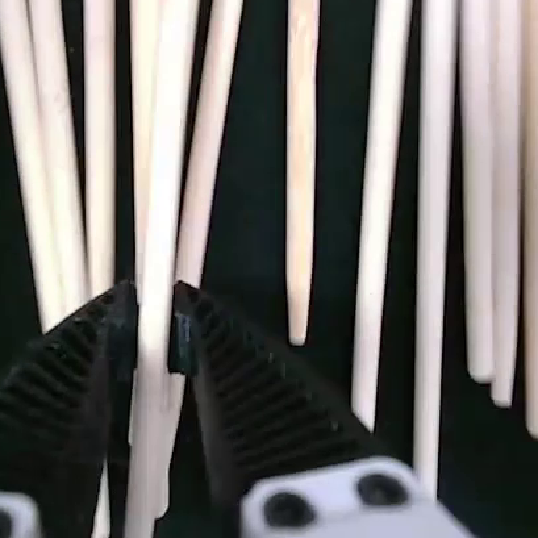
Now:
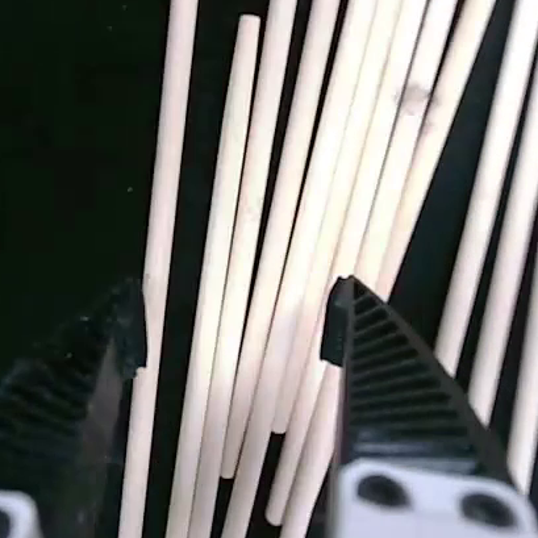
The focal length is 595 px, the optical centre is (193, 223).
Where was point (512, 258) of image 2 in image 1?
[387, 117]
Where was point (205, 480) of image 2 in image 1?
hidden
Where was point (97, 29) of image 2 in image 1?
out of view
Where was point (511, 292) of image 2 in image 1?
[391, 157]
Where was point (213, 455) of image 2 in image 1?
hidden
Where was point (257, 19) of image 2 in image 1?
out of view
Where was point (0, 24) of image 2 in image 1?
out of view
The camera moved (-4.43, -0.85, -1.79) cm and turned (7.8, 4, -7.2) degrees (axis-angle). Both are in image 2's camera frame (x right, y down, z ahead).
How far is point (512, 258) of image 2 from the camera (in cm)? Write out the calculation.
In image 1: (387, 117)
Lens distortion: small
Corrected for the turn = (387, 117) rotated by (-7.8, -4, 7.2) degrees = (346, 222)
Shift in x = 346 - 512 = -166 px
Pixels from centre = 346 - 193 = 153 px
Depth = (focal length × move right - pixels from centre × move ahead) / shift = (595 × (-4.43) - 153 × (-1.79)) / (-166) = (-2635.85 - (-273.87)) / (-166) = -2361.98 / (-166) = 14.2 cm
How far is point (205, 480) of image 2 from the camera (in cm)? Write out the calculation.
In image 1: hidden, so can't triangulate
Depth ≈ 15.0 cm
